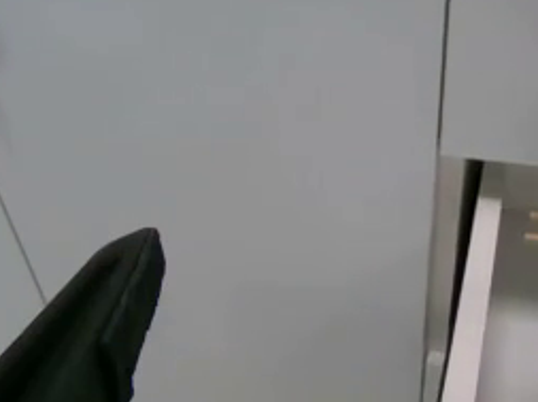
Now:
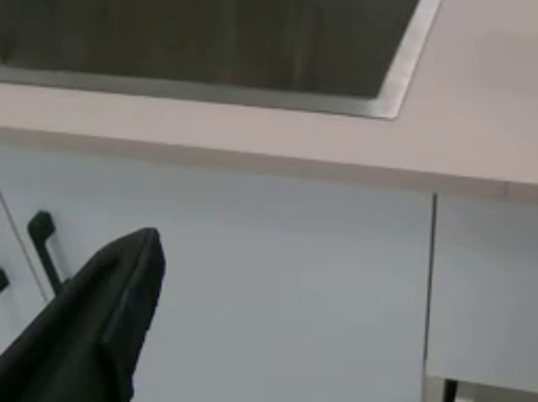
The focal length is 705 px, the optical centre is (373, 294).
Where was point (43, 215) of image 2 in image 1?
out of view
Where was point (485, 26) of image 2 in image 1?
out of view
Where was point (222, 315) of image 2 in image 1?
[171, 79]
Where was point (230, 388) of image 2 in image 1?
[188, 203]
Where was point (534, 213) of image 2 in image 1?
out of view
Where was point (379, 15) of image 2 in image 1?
out of view
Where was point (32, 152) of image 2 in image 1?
out of view
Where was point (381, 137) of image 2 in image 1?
out of view
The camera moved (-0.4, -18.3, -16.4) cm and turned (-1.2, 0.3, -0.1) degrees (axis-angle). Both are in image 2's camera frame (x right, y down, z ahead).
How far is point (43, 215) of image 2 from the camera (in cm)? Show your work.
Same point in image 1: out of view, so can't triangulate
Depth ≈ 61.2 cm
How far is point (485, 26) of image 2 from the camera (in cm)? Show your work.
Same point in image 1: out of view, so can't triangulate
Depth ≈ 70.3 cm
